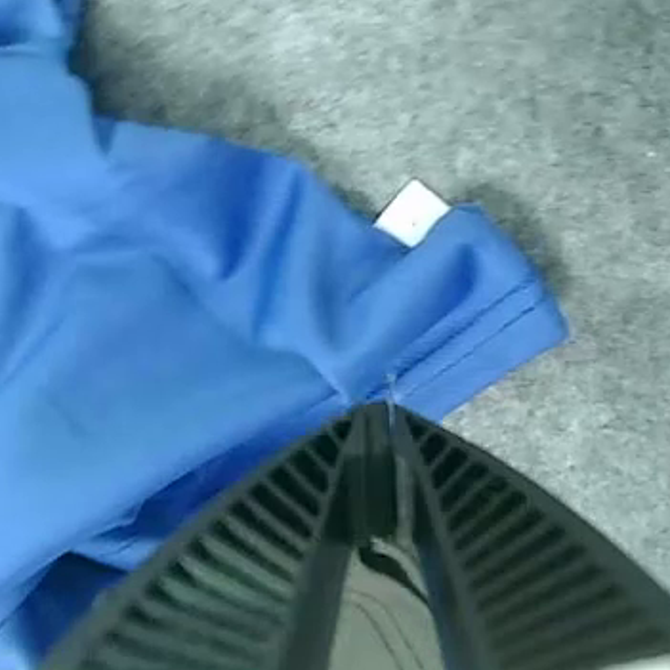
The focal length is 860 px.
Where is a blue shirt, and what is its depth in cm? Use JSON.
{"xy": [83, 361], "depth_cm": 20.7}
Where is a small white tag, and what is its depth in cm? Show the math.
Position in the image: (409, 212)
Endpoints: (393, 237), (431, 191)
Span in the image = √((431 − 393)² + (237 − 191)²) = 60 px
Physical span ≈ 1.6 cm
Distance from the camera = focal length × physical span / span in the image = 860 × 1.6 / 60 = 22.9 cm
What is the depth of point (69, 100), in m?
0.202
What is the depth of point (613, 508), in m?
0.244
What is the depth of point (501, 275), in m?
0.219
